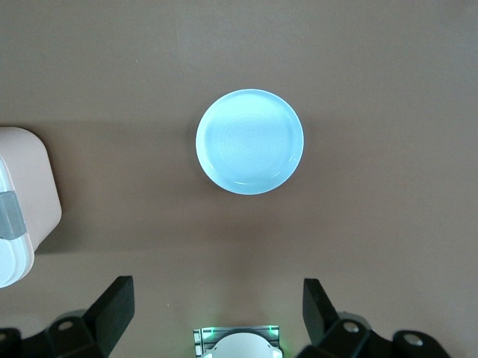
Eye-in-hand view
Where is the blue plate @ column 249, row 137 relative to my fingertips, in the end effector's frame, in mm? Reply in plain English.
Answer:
The fingertips will meet the blue plate @ column 249, row 137 after a gripper-frame move of 30 mm right, 94 mm up and 353 mm forward.
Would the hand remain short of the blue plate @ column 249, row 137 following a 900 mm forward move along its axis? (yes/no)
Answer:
No
